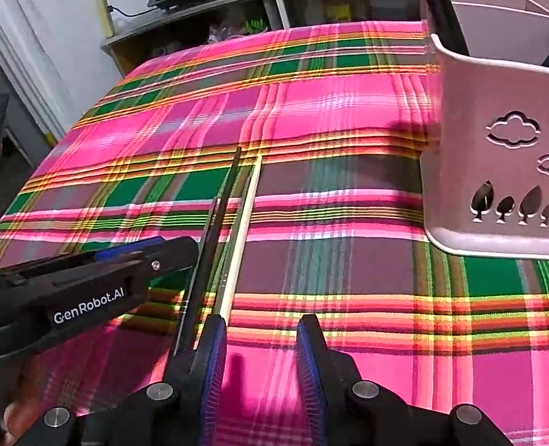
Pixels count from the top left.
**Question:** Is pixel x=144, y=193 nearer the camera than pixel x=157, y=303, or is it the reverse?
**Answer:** Pixel x=157, y=303

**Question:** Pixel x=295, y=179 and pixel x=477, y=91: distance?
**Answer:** Roughly 0.150 m

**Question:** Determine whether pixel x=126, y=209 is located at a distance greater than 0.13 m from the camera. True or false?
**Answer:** True

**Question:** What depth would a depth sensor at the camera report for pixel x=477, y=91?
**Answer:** Roughly 0.108 m

